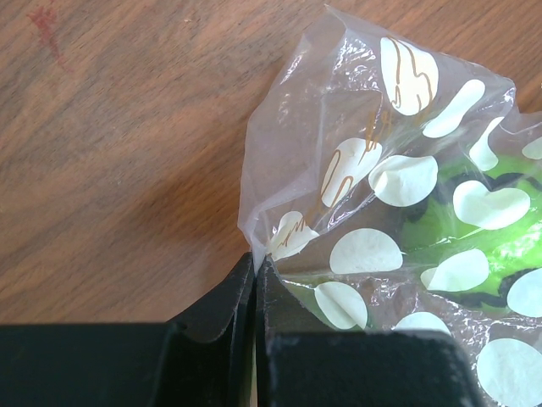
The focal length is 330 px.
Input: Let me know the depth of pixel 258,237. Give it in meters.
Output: 0.148 meters
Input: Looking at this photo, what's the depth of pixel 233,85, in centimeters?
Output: 17.0 centimeters
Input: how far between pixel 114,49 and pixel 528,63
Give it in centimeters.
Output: 23.8 centimeters
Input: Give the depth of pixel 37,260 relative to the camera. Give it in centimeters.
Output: 17.2 centimeters
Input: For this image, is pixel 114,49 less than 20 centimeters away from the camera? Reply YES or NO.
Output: YES
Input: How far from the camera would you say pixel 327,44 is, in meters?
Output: 0.165 meters
